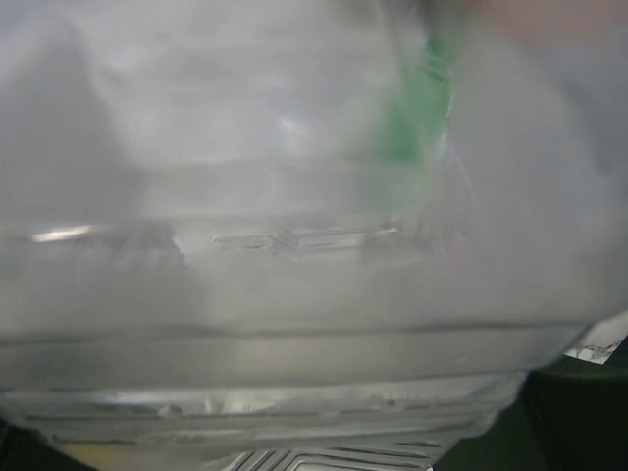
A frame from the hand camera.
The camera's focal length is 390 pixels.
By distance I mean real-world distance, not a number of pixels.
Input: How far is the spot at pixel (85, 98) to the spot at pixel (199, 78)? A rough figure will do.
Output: around 15 centimeters
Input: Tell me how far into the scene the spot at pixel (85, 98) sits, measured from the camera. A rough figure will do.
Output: around 49 centimeters
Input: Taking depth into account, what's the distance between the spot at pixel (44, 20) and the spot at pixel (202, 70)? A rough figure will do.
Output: around 21 centimeters
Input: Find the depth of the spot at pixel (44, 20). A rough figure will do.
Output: around 49 centimeters
